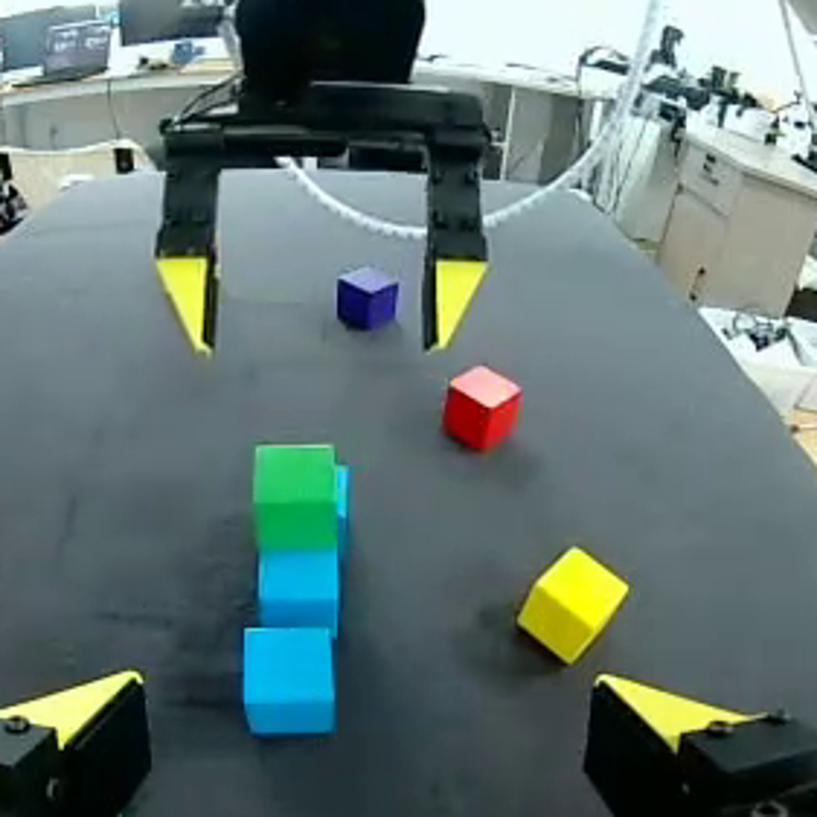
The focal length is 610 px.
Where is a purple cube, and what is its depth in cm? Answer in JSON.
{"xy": [367, 289], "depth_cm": 40.3}
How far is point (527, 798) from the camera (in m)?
0.196
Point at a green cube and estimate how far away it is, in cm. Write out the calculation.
Location: (295, 478)
Edges: (295, 446), (295, 548)
Apparent span = 548 - 446 = 102 px
Physical span: about 3.9 cm
Distance = focal length * physical span / apparent span = 610 * 3.9 / 102 = 23.3 cm
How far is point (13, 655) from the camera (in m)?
0.220
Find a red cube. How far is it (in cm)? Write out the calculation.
Location: (484, 402)
Edges: (462, 444), (496, 376)
Apparent span = sqrt((496 - 462)^2 + (444 - 376)^2) = 76 px
Physical span: about 4.2 cm
Distance = focal length * physical span / apparent span = 610 * 4.2 / 76 = 33.7 cm
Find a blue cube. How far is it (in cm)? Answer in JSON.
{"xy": [289, 687], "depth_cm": 19.5}
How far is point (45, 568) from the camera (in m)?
0.256
